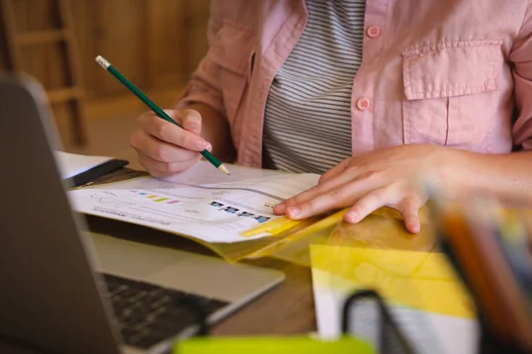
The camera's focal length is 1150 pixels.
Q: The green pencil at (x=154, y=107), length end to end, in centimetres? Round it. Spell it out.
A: nineteen centimetres
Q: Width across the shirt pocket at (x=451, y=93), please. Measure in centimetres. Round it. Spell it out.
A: twelve centimetres
